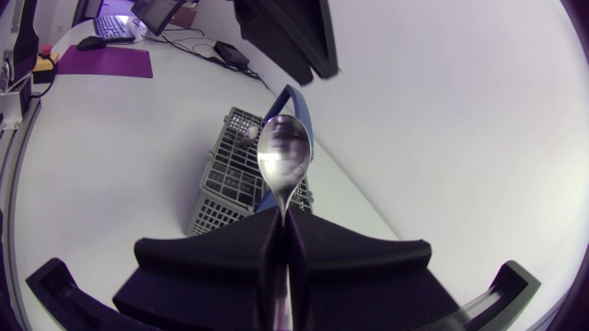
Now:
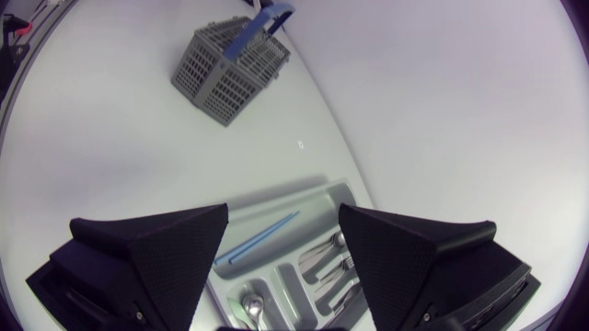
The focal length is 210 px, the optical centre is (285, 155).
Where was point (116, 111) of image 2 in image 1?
hidden
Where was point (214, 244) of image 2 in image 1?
on the gripper
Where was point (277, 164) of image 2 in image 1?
hidden
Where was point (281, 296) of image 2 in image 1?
out of view
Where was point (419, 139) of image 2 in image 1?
[437, 176]
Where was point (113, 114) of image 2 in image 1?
hidden
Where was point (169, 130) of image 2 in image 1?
hidden
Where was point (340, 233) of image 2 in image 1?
hidden
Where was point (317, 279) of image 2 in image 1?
out of view
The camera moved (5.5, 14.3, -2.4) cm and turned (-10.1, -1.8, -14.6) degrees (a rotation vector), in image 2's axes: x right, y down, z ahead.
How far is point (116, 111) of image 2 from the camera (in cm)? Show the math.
Same point in image 1: hidden, so can't triangulate
Depth ~ 22.9 cm
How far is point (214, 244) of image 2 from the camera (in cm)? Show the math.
Same point in image 1: it moves with the camera, so can't triangulate
Depth ~ 8.8 cm
